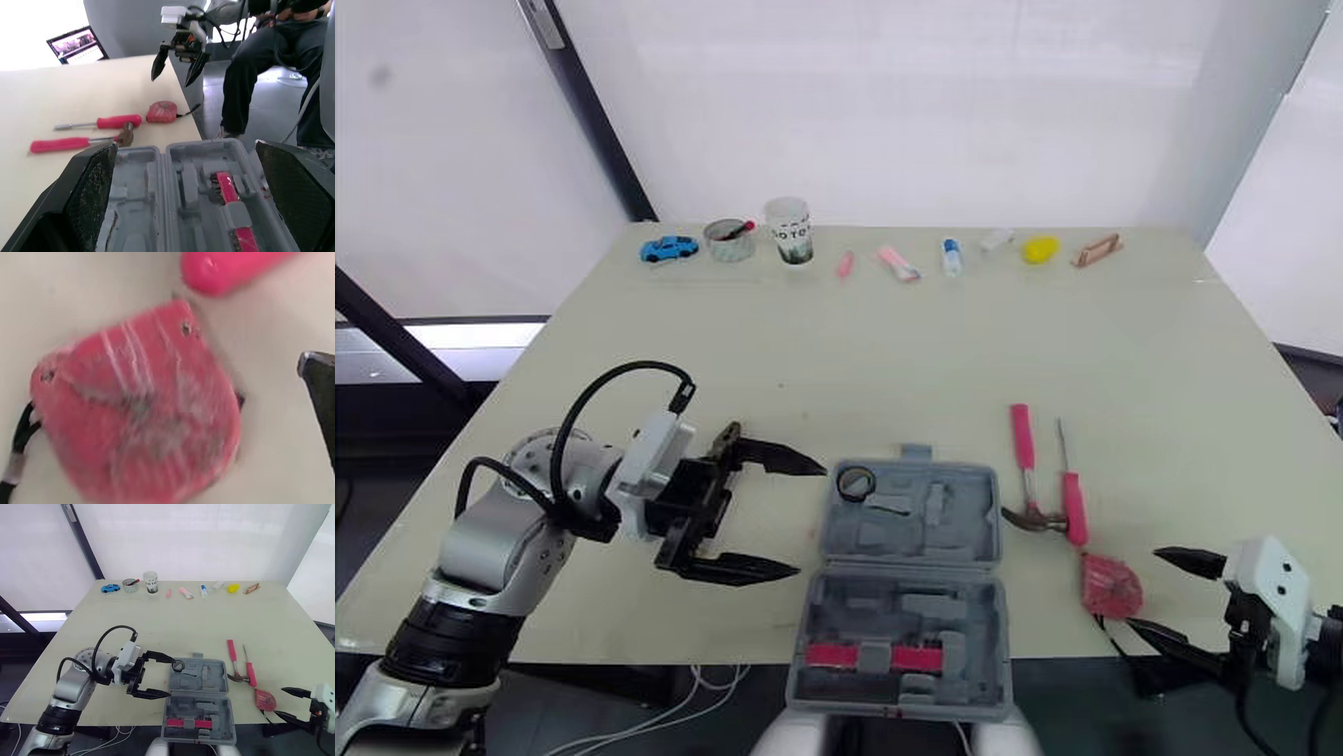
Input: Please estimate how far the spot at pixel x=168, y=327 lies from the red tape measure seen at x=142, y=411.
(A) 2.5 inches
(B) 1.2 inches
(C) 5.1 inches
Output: B
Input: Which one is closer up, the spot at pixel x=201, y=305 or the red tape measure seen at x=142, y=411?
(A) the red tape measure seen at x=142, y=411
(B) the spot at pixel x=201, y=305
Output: A
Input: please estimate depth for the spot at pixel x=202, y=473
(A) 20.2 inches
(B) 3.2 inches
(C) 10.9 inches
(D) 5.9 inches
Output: D
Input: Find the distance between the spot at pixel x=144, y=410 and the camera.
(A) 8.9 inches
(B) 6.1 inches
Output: B
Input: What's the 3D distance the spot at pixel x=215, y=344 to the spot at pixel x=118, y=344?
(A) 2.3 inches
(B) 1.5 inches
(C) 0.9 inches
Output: B
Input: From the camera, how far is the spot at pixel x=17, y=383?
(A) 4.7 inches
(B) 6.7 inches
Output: B
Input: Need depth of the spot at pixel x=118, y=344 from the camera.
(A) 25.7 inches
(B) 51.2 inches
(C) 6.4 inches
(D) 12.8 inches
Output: C
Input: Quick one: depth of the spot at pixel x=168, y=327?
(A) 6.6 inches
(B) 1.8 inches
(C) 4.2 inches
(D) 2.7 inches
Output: A
